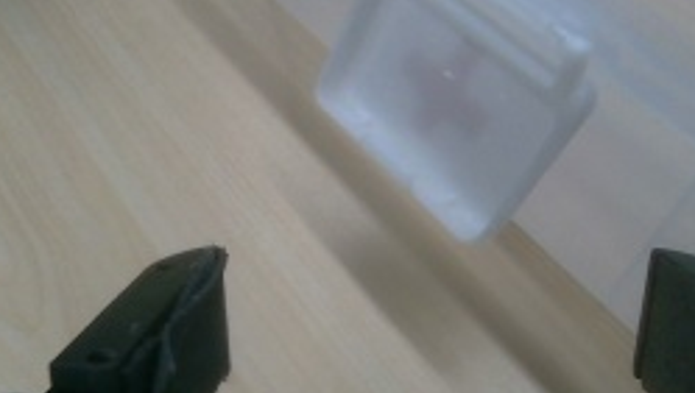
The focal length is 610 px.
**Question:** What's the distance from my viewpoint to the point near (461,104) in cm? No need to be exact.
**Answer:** Estimated at 16 cm.

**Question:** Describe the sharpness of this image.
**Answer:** Soft and blurry

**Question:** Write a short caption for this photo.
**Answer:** A translucent plastic container hangs over a light wood-grain surface, with dark gripper fingers at the bottom edges.

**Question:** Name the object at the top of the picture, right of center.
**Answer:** A translucent whitish plastic container

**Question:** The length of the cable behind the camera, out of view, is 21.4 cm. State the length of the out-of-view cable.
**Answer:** 21.4 cm

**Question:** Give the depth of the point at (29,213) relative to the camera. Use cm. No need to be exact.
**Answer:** Estimated at 23 cm.

